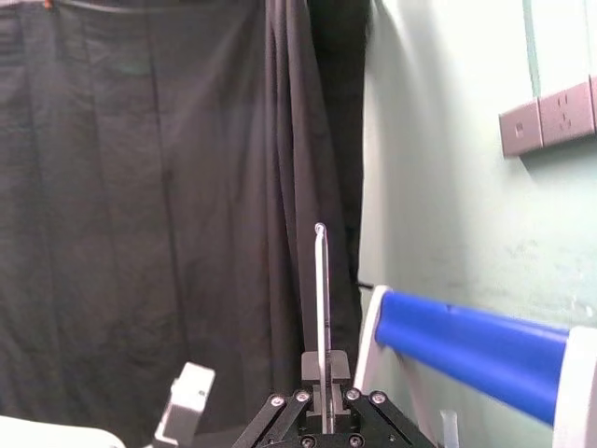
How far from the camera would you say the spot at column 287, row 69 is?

About 101.7 cm

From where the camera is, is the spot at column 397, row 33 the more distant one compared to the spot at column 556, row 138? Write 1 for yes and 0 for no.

1

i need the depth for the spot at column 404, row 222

About 115.0 cm

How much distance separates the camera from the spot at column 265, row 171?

About 112.8 cm

